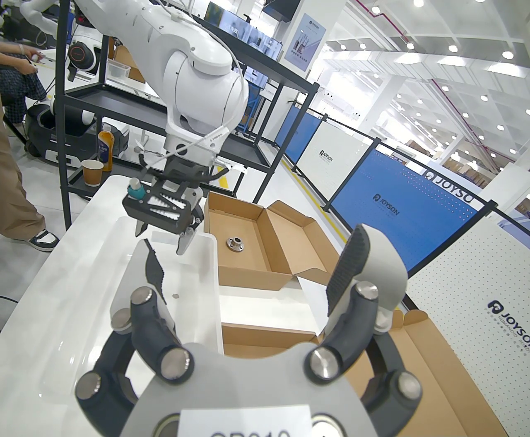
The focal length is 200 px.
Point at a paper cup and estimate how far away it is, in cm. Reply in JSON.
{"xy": [92, 173], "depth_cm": 69.7}
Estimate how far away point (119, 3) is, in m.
0.248
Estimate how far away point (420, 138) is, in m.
5.073
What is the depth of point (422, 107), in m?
4.742
